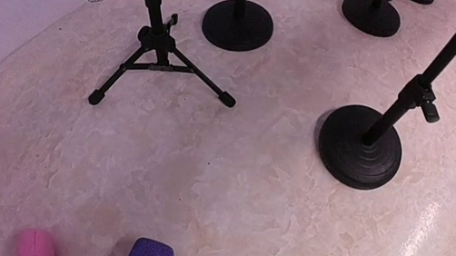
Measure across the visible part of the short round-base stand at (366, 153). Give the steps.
Real span ≈ 11.1 cm
Edge pixels: (328, 116), (391, 178)
Span in pixels = √((391 - 328)² + (178 - 116)²) = 88 px
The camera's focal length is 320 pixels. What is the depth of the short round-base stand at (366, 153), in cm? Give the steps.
Depth = focal length · real span / span in pixels = 320 · 11.1 / 88 = 40.4 cm
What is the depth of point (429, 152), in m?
0.41
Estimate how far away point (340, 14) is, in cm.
52.7
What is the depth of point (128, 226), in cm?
32.2
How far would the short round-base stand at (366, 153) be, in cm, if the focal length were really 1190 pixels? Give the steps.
Depth = focal length · real span / span in pixels = 1190 · 11.1 / 88 = 150.1 cm
